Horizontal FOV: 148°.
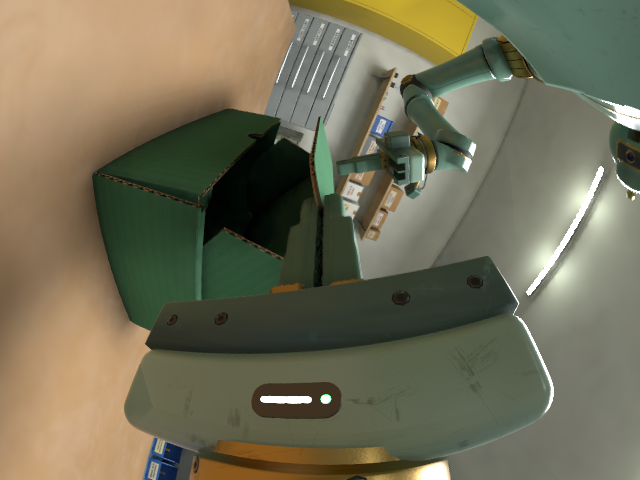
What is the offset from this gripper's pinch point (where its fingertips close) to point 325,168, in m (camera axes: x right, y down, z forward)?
(0.001, -0.039, 0.042)

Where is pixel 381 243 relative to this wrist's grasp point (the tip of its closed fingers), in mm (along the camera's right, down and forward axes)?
(694, 58, 2592)

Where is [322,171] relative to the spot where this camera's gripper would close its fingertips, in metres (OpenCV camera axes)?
(-0.001, -0.027, 0.011)

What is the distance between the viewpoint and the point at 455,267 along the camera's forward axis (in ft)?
0.200

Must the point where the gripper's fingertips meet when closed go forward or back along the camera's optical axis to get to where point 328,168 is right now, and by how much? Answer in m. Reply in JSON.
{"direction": "forward", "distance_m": 0.078}

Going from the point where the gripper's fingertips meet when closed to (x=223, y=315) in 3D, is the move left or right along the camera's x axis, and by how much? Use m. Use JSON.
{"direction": "left", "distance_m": 0.031}

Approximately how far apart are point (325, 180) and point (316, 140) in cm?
3.0

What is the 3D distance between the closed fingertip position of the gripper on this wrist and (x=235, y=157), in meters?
0.072

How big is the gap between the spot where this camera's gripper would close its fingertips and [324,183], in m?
0.021

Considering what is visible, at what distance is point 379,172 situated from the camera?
91.48 inches

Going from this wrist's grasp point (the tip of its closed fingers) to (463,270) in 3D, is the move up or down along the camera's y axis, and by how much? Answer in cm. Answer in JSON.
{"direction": "down", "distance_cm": 2.7}

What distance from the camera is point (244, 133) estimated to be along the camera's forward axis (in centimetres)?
20.7

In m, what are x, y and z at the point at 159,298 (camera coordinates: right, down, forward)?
(-0.122, 0.044, 0.157)

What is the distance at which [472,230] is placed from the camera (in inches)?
92.73

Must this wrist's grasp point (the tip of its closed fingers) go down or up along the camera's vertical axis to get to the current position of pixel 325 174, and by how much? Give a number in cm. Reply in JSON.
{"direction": "up", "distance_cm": 3.1}

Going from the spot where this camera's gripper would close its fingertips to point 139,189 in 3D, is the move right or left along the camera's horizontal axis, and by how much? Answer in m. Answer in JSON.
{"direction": "left", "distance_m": 0.098}

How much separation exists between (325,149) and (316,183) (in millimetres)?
129

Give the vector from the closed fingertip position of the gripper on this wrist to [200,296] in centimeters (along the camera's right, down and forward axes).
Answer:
(-9.0, 6.0, 1.0)

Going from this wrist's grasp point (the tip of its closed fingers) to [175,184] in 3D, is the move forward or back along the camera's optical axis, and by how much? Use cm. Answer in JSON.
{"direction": "back", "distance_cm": 4.1}
